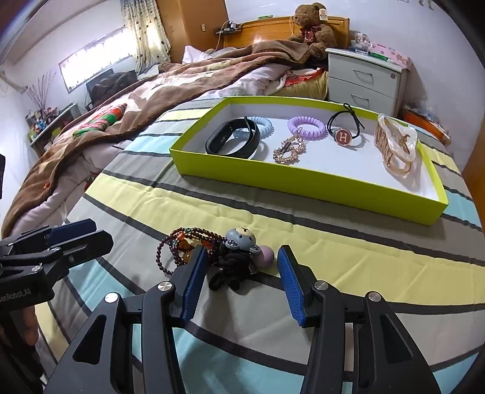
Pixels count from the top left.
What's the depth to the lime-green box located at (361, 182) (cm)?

The lime-green box located at (361, 182) sits about 11.3 cm away.

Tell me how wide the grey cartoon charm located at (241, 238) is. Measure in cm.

Best guess: 2.0 cm.

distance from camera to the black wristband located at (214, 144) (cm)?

Looks like 19.9 cm.

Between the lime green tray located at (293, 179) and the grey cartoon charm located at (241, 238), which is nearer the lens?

The grey cartoon charm, by the look of it.

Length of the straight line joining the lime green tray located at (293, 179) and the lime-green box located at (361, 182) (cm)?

Approximately 5.3 cm.

